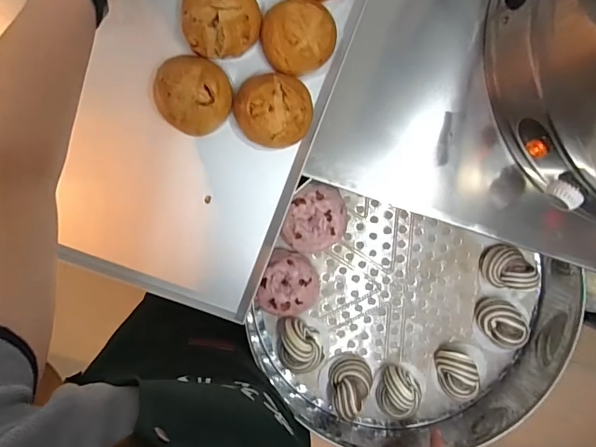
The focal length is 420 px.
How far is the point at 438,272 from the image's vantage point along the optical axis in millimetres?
723

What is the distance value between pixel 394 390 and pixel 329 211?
0.322 metres

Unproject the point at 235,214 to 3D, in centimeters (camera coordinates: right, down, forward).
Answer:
(-9.2, -1.3, 61.1)

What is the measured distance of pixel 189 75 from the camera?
45.6cm

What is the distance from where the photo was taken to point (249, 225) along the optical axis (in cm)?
61.4

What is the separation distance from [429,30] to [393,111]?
169 millimetres

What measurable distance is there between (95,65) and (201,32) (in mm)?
142

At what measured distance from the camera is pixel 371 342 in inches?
28.77

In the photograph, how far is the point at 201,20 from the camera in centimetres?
44.6

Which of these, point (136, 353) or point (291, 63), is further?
point (136, 353)

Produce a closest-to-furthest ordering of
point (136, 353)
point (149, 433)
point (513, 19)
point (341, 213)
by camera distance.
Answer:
point (149, 433) < point (513, 19) < point (136, 353) < point (341, 213)

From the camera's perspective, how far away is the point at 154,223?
567 mm

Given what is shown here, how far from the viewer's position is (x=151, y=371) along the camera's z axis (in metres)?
0.572

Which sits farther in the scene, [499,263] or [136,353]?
[499,263]

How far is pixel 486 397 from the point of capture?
74.5cm

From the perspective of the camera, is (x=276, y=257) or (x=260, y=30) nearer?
(x=260, y=30)

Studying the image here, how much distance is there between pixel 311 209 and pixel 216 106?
0.247 metres

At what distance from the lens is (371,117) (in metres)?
0.923

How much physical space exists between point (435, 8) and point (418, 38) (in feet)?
0.195

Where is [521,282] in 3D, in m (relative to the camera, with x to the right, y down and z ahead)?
(0.367, 0.097, 0.684)

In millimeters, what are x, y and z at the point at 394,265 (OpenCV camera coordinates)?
(167, 72, 723)

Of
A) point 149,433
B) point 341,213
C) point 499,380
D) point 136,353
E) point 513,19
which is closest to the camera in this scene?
point 149,433

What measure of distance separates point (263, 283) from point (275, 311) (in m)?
0.051
